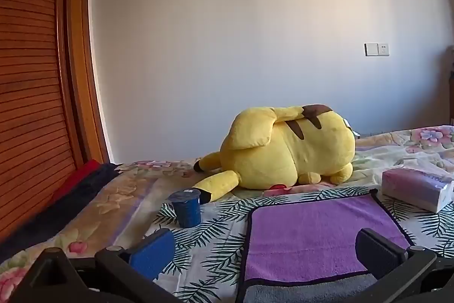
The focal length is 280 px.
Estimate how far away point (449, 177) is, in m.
0.494
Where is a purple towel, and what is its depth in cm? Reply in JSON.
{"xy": [298, 242], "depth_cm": 46.1}
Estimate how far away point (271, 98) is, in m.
1.686
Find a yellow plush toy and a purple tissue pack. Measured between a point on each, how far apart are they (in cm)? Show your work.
Yellow plush toy: at (269, 146), depth ~ 71.9 cm
Purple tissue pack: at (426, 191), depth ~ 49.5 cm
Difference across the image ~ 32.8 cm
Depth difference = 71.9 - 49.5 = 22.4 cm
Straight-line distance = sqrt(difference across the image**2 + depth difference**2) = sqrt(32.8**2 + 22.4**2) = 39.7 cm
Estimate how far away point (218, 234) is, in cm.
51.9
